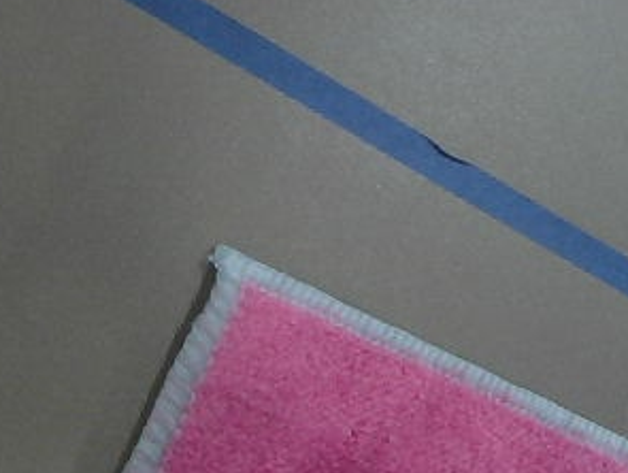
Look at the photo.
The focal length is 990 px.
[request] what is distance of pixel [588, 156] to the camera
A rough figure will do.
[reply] Looks like 27 centimeters.
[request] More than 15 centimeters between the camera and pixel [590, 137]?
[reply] yes
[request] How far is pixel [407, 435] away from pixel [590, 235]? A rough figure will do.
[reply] Approximately 8 centimeters.
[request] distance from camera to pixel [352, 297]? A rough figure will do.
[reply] I'd say 23 centimeters.
